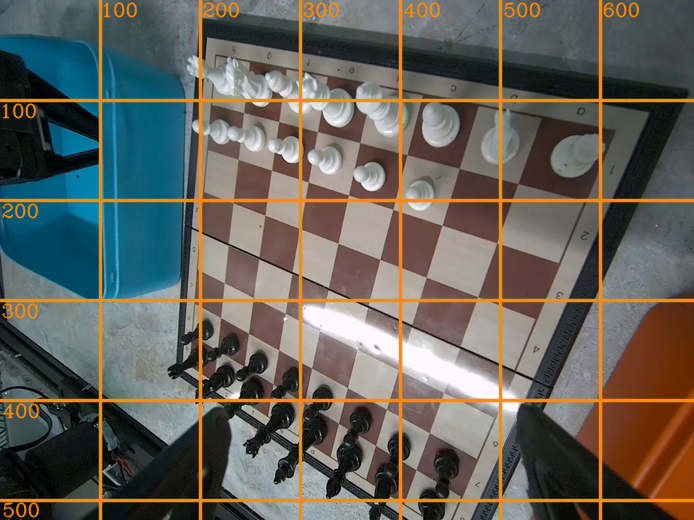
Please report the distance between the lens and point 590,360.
around 6.2 inches

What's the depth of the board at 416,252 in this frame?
around 6.9 inches

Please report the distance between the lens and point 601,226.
around 5.2 inches

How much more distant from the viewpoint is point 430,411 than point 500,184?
around 1.5 inches

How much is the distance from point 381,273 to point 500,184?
around 3.3 inches

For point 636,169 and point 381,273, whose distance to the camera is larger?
point 381,273

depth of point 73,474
around 14.0 inches

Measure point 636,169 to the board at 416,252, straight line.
around 4.3 inches

